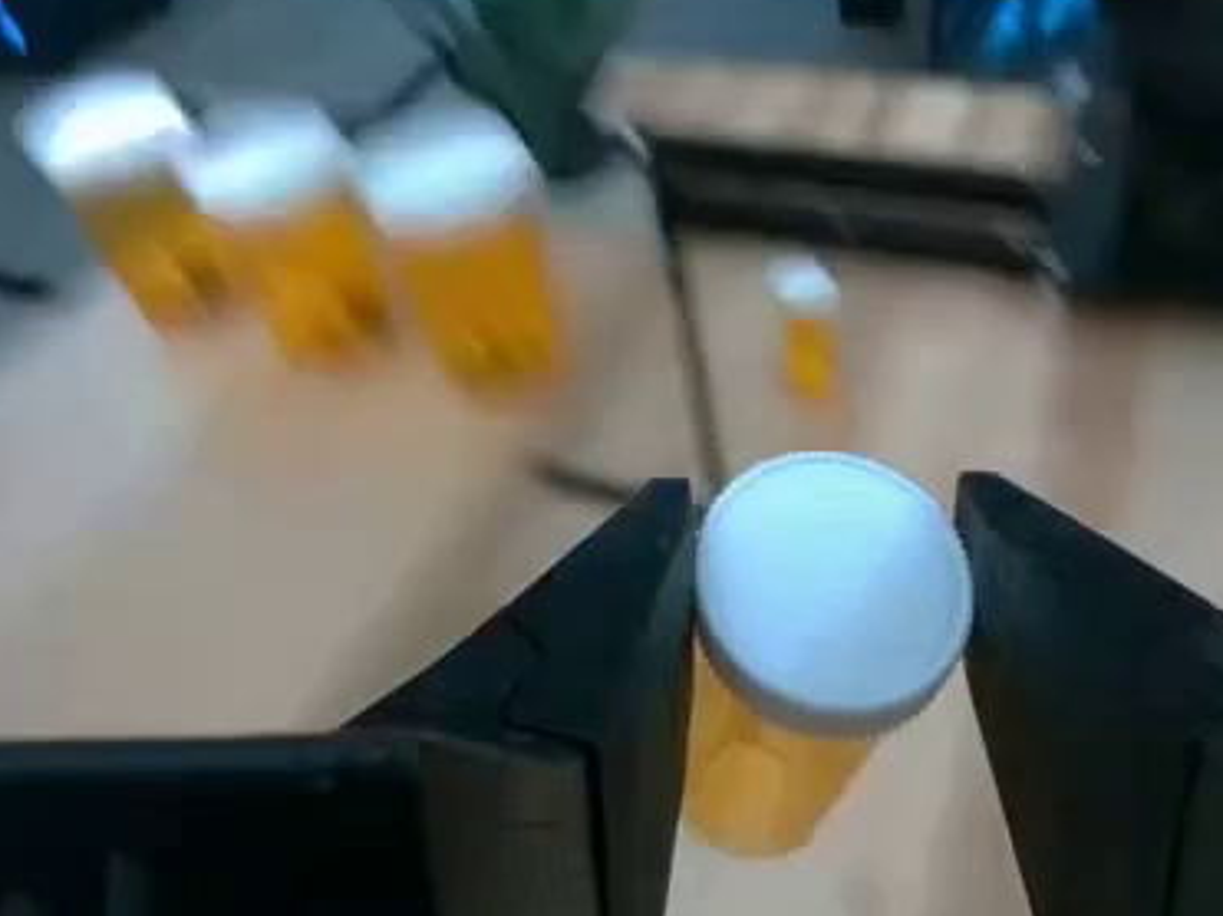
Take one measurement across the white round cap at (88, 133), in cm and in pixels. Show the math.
Physical size ≈ 4.6 cm
Edges: (29, 153), (179, 103)
Apparent size = √((179 − 29)² + (153 − 103)²) = 158 px
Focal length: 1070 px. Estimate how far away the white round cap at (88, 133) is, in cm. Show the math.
Distance from the camera = focal length × physical size / apparent size = 1070 × 4.6 / 158 = 31.2 cm
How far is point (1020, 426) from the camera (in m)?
0.479
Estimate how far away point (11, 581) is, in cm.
27.8
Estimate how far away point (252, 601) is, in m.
0.264
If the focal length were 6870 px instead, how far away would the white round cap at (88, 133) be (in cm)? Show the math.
Distance from the camera = focal length × physical size / apparent size = 6870 × 4.6 / 158 = 200.0 cm
